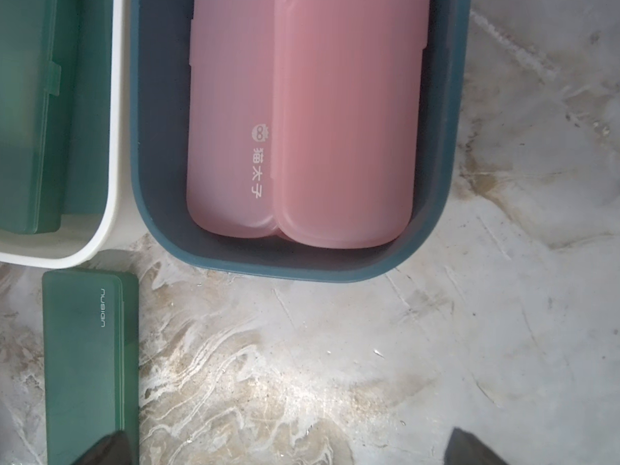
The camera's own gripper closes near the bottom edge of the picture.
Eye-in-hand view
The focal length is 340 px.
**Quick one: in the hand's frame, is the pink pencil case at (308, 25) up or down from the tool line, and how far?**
10.7 centimetres up

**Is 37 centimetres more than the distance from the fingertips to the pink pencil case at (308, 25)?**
yes

